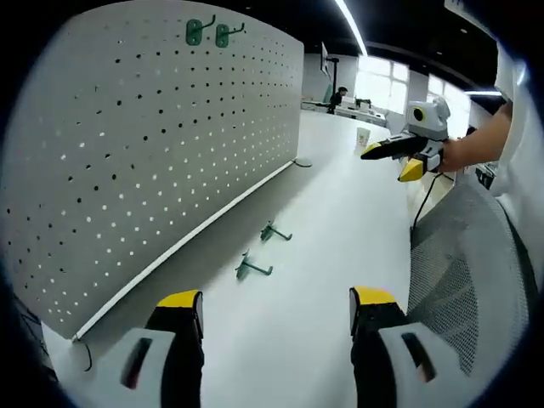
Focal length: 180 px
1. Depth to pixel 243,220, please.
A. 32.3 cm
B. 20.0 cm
A. 32.3 cm
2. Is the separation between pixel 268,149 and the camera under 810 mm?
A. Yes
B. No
A. Yes
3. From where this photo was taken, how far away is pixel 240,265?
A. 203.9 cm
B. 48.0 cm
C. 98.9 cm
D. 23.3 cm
D. 23.3 cm
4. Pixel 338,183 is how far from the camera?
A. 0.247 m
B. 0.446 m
B. 0.446 m
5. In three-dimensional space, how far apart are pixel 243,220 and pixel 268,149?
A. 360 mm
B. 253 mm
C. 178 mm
C. 178 mm
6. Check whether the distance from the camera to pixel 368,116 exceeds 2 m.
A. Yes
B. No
A. Yes
